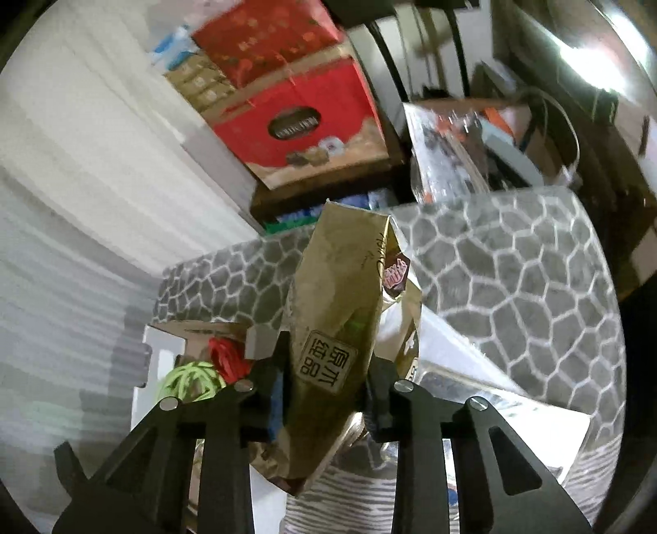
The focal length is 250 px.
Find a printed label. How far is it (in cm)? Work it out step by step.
Position in the image: (327, 358)
Edge pixels: (302, 351), (348, 373)
Apparent size = √((348 - 302)² + (373 - 351)²) = 51 px
Physical size ≈ 1.9 cm
Distance = focal length × physical size / apparent size = 250 × 1.9 / 51 = 9.3 cm
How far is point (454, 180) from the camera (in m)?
0.405
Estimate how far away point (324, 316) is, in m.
0.094
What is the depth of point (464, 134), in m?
0.419
